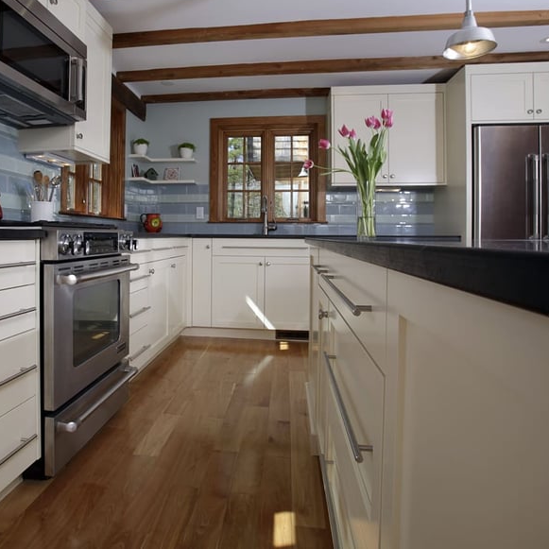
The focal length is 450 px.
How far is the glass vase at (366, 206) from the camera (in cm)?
200.4
